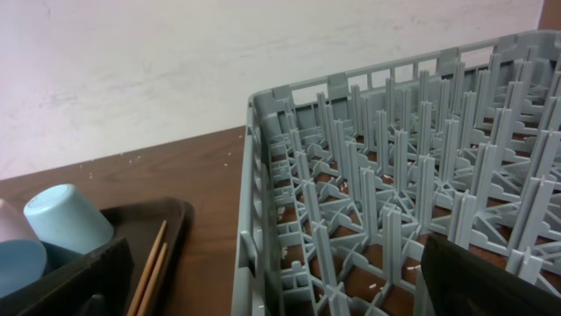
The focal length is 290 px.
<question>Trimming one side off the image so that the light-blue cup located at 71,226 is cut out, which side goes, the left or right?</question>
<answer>Left.</answer>
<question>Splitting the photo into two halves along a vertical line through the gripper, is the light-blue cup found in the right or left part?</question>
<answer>Left.</answer>
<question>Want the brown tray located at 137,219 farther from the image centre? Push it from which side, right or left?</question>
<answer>Right.</answer>
